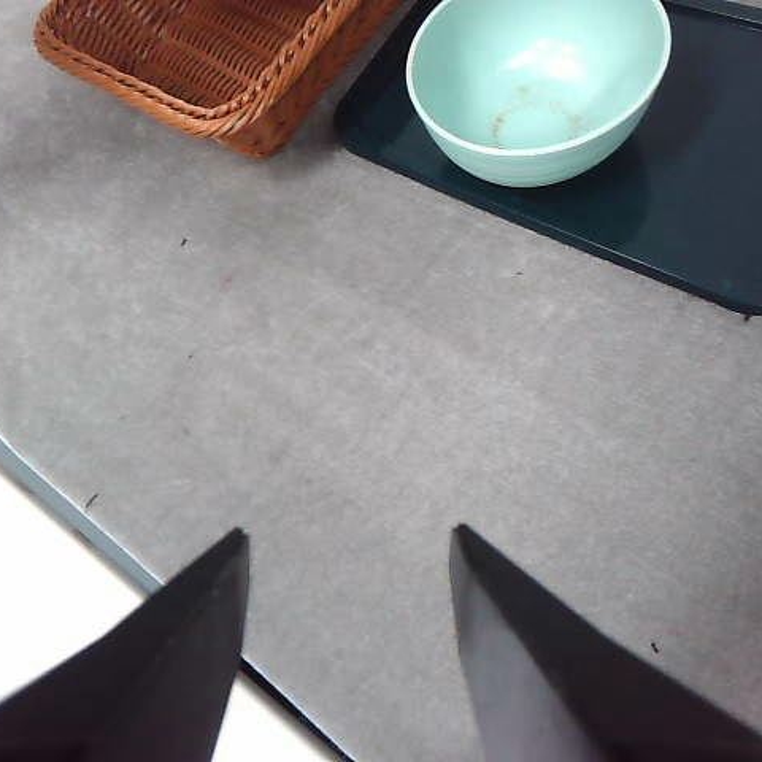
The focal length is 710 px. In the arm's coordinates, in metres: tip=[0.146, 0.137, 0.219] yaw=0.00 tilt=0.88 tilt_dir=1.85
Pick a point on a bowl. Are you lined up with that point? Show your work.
Bowl: at (538, 88)
Where the gripper would land if it went straight down: (495, 661)
Offset right in the picture ≈ 0.051 m
Offset up in the picture ≈ 0.288 m
Picture right, in the arm's axes = (cos(yaw), sin(yaw)) = (cos(0.00), sin(0.00)) = (1.000, 0.000)
Picture up, in the arm's axes = (-sin(yaw), cos(yaw)) = (0.000, 1.000)
Move = offset right × picture right + offset up × picture up = 0.051 × (1.000, 0.000) + 0.288 × (0.000, 1.000) = (0.051, 0.288) m
Goal = tip + move = (0.146, 0.137) + (0.051, 0.288) = (0.197, 0.425) m
Length of the move = √(0.051² + 0.288²) = 0.292 m
Lined up (within 0.02 m)? 0.292 ≥ 0.02, so no
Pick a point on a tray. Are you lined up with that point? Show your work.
Tray: at (729, 175)
Where the gripper would land if it went straight down: (495, 661)
Offset right in the picture ≈ 0.132 m
Offset up in the picture ≈ 0.217 m
Picture right, in the arm's axes = (cos(yaw), sin(yaw)) = (cos(0.00), sin(0.00)) = (1.000, 0.000)
Picture up, in the arm's axes = (-sin(yaw), cos(yaw)) = (0.000, 1.000)
Move = offset right × picture right + offset up × picture up = 0.132 × (1.000, 0.000) + 0.217 × (0.000, 1.000) = (0.132, 0.217) m
Goal = tip + move = (0.146, 0.137) + (0.132, 0.217) = (0.278, 0.354) m
Length of the move = √(0.132² + 0.217²) = 0.254 m
Lined up (within 0.02 m)? 0.254 ≥ 0.02, so no
